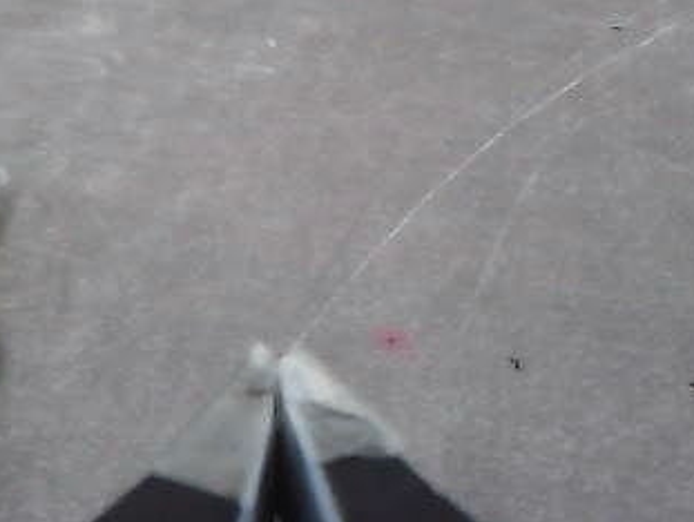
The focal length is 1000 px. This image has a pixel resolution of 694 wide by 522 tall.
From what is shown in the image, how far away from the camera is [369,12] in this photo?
498 millimetres

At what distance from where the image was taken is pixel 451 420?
29.1cm

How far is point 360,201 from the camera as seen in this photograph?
0.370 m

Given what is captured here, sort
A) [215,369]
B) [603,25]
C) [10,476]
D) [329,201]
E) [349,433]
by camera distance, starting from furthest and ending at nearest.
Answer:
[603,25] > [329,201] > [215,369] > [10,476] > [349,433]

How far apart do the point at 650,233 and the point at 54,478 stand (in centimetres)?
22.2

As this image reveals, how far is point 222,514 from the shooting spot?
9.0 centimetres

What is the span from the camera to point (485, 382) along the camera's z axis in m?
0.303

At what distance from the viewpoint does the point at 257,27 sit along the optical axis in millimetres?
477

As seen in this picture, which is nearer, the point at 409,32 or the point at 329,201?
the point at 329,201

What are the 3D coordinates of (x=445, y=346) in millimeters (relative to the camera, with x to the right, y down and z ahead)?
(30, 26, 314)

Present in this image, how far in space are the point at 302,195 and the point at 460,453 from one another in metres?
0.126

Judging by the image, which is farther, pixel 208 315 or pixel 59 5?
pixel 59 5

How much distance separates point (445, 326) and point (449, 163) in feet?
0.308

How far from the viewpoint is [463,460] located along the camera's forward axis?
28.0 centimetres

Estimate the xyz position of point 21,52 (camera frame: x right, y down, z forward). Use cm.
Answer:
(-14.7, -9.4, 44.1)

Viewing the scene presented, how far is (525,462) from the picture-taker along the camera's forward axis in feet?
0.922

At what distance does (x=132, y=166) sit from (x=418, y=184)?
10.9 cm

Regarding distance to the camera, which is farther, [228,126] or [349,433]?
[228,126]

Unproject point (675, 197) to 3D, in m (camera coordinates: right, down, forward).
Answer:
(0.122, -0.024, 0.385)

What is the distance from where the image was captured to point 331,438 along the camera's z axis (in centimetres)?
10.6

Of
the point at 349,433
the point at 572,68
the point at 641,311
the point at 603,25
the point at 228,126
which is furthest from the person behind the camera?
the point at 603,25

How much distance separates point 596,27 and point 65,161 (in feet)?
0.888

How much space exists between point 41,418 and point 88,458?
0.020 m
